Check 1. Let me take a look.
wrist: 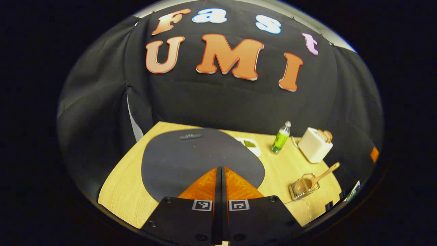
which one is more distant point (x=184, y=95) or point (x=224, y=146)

Point (x=184, y=95).

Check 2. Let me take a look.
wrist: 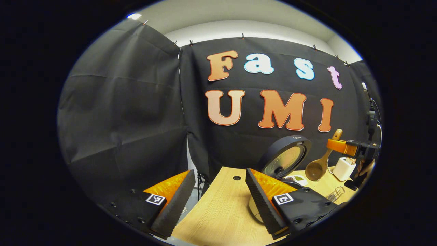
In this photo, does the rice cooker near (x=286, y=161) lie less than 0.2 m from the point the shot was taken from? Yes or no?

No.

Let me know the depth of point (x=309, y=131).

~0.64 m.

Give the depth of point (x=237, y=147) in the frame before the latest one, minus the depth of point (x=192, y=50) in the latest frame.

-0.61 m.

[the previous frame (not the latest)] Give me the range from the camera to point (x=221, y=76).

~0.57 m.

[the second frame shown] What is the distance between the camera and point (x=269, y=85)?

~0.70 m.

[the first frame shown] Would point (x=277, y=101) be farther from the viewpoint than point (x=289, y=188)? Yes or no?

Yes.

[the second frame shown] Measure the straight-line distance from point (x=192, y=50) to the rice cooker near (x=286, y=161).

~1.26 m.

